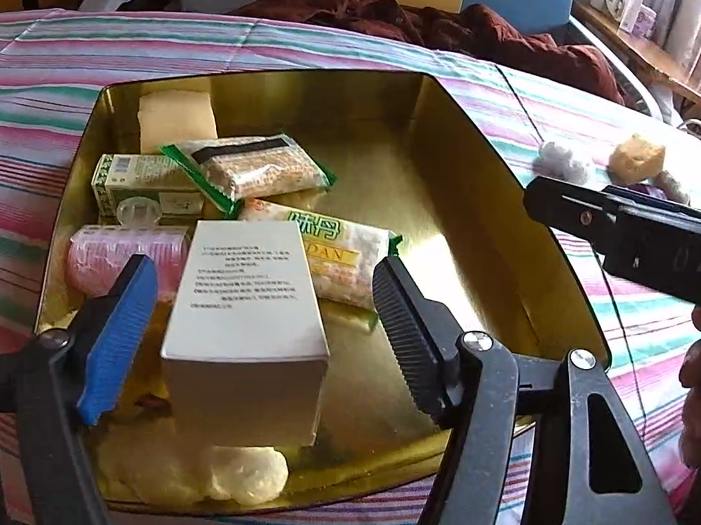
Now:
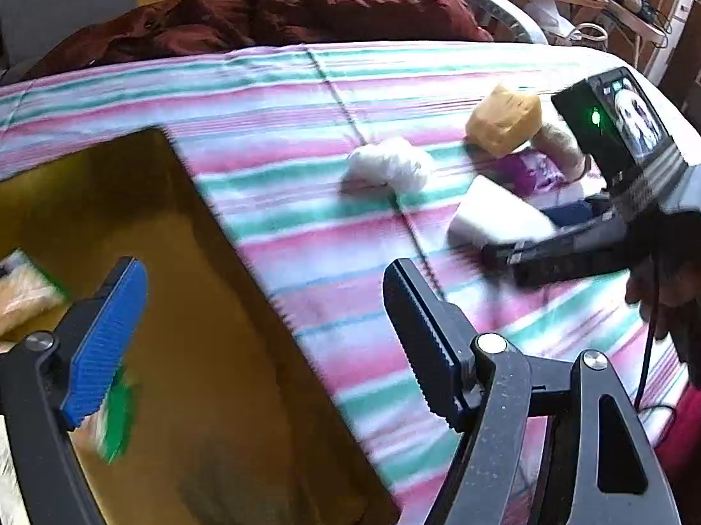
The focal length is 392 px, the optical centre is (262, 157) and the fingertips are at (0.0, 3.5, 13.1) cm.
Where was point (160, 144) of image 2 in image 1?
[427, 86]
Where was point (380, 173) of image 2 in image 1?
[563, 161]
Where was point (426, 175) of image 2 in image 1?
[590, 175]
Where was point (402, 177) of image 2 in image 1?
[577, 169]
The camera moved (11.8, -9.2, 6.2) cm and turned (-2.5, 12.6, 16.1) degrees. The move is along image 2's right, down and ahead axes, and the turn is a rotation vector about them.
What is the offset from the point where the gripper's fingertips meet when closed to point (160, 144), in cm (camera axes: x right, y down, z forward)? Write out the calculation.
Match in image 1: (427, 86)
Lens distortion: too large to triangulate
Depth ≈ 27.0 cm
Right of the camera ≈ -7.2 cm
Down from the camera ≈ -0.9 cm
From the fingertips = (right, down, depth) - fingertips = (-7.2, -0.9, 27.0) - (0.0, 3.5, 13.1) = (-7.2, -4.4, 13.9) cm
Would the fingertips close on that exact spot? no
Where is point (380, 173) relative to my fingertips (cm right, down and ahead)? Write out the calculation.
Match in image 1: (563, 161)
Lens distortion: too large to triangulate
Depth ≈ 28.2 cm
Right of the camera ≈ 8.8 cm
Down from the camera ≈ 1.2 cm
From the fingertips = (right, down, depth) - fingertips = (8.8, 1.2, 28.2) - (0.0, 3.5, 13.1) = (8.8, -2.3, 15.1) cm
Would the fingertips close on that exact spot? no
